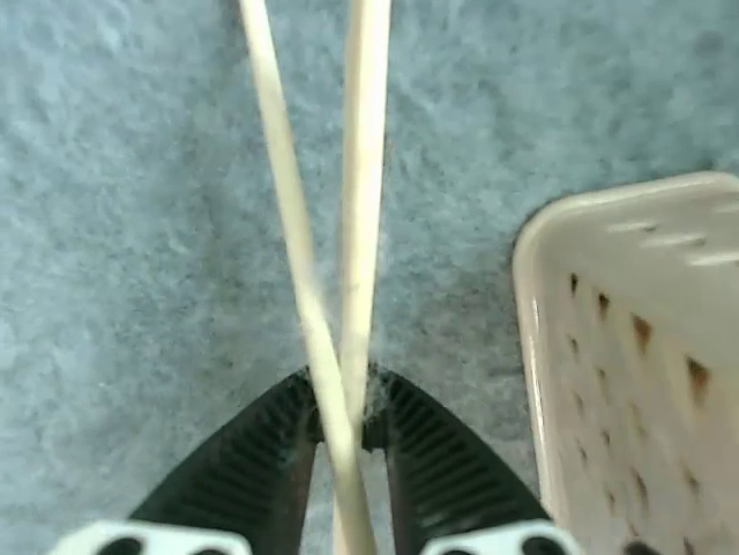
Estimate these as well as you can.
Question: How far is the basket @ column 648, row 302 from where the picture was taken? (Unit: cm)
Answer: Around 9.1 centimetres

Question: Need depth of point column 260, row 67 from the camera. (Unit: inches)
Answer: Around 5.1 inches

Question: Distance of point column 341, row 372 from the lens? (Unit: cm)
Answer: Around 11.6 centimetres

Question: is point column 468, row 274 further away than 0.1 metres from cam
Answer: Yes

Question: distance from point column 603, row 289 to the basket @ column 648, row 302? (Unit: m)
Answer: Around 0.015 metres

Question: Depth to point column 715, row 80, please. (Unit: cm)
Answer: Around 14.3 centimetres

